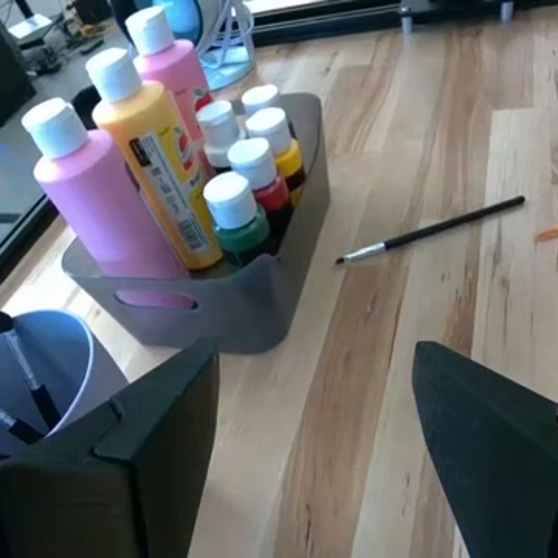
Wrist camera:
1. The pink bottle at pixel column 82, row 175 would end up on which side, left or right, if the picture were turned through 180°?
right
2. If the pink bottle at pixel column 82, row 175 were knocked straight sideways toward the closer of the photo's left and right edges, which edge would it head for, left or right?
left
